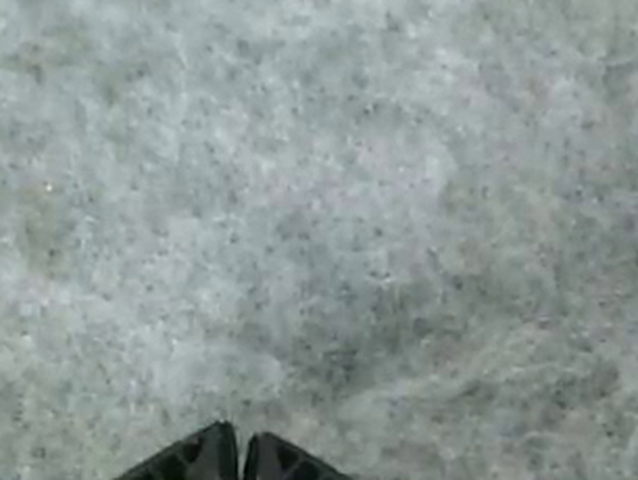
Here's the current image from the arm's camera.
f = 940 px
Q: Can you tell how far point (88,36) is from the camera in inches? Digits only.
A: 5.6
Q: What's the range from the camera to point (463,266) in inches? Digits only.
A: 5.9
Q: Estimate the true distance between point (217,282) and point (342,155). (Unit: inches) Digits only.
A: 1.1
